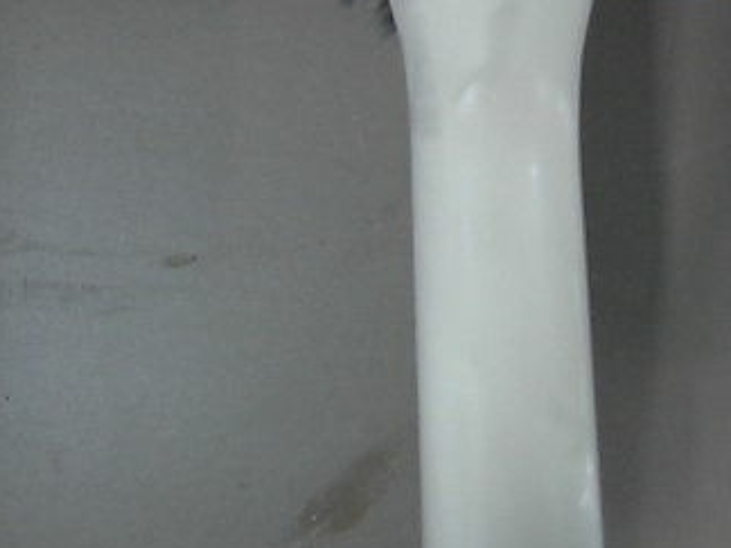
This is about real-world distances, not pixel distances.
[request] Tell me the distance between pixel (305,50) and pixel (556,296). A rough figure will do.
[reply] 5 inches
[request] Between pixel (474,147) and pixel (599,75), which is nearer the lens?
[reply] Pixel (474,147)
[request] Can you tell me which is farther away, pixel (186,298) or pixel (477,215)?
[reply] Pixel (186,298)
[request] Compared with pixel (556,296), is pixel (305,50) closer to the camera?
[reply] No
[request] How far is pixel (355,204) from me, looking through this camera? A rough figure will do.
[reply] 10 inches
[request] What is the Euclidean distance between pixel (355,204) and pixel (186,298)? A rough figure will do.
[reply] 2 inches
